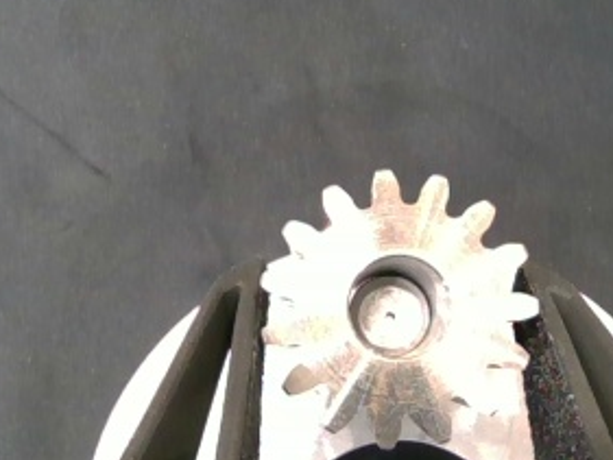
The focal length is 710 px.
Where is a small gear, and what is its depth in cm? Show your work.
Location: (400, 308)
Opposite edges: (270, 313), (536, 302)
Span in the image = sqrt((536 - 270)^2 + (313 - 302)^2) = 266 px
Physical span ≈ 4.0 cm
Depth = focal length * physical span / span in the image = 710 * 4.0 / 266 = 10.7 cm
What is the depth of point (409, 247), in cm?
10.7
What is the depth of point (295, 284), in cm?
10.8
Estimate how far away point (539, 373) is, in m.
0.102
